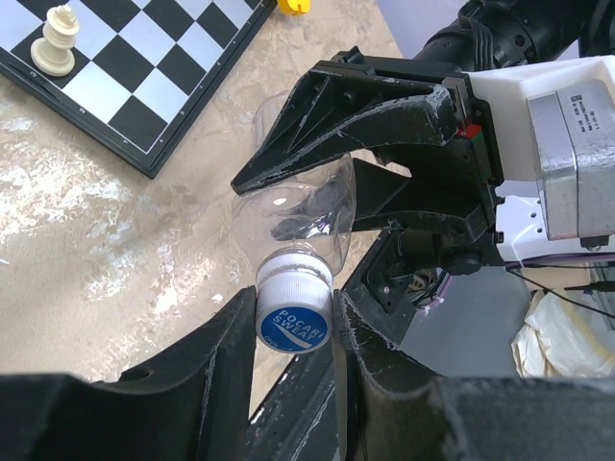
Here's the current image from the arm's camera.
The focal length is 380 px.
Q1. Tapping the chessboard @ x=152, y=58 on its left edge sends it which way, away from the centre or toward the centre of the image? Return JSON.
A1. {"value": "toward the centre"}

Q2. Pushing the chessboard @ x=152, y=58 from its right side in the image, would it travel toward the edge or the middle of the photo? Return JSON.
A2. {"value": "the edge"}

